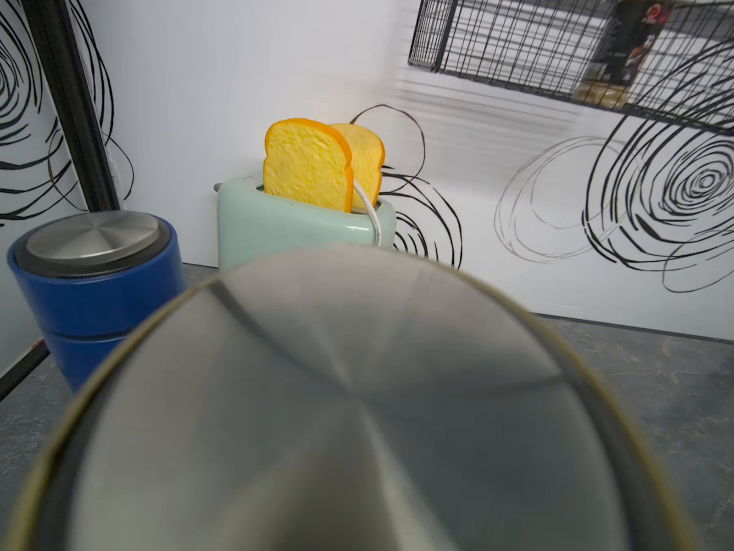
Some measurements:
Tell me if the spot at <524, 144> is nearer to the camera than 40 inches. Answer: Yes
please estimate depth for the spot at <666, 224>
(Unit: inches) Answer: About 21.2 inches
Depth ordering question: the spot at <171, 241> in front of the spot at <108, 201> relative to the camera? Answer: Yes
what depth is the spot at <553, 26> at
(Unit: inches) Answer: About 14.5 inches
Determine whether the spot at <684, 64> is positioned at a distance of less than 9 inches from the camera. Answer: No
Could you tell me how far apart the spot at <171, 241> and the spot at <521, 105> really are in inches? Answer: About 18.2 inches
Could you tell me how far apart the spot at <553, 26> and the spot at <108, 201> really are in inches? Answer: About 24.5 inches
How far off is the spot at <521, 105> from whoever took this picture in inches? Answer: About 17.1 inches
